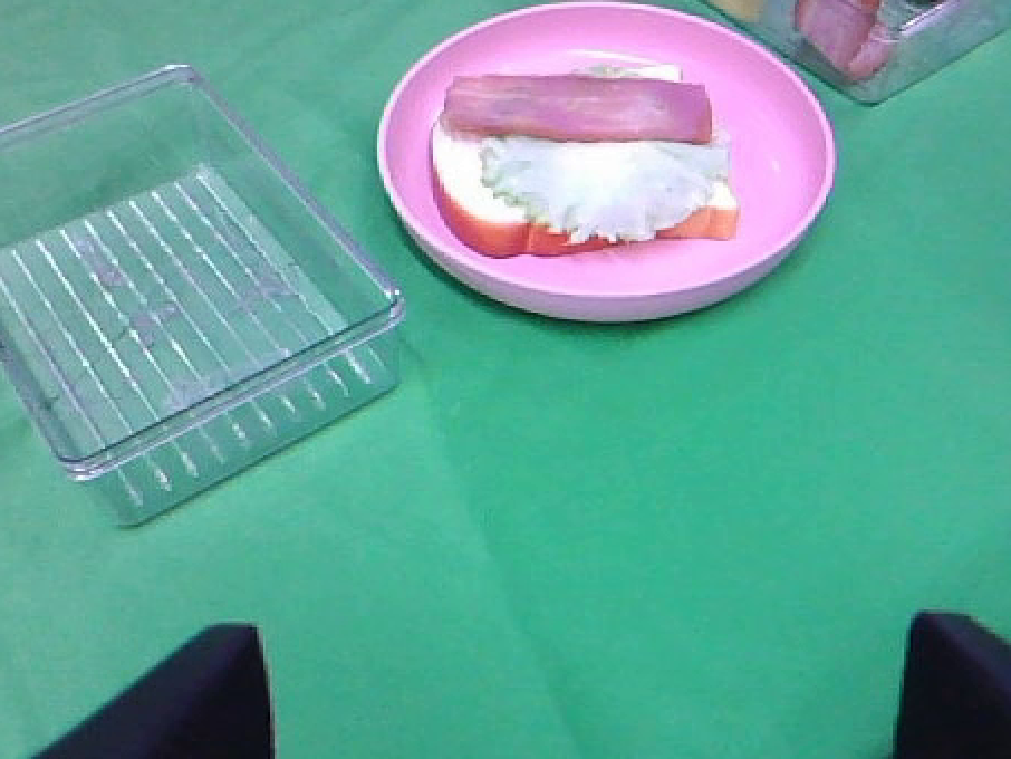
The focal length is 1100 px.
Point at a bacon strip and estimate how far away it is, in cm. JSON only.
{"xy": [547, 108], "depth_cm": 52.2}
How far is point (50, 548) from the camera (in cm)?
40.7
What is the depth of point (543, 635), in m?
0.389
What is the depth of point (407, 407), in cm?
45.0
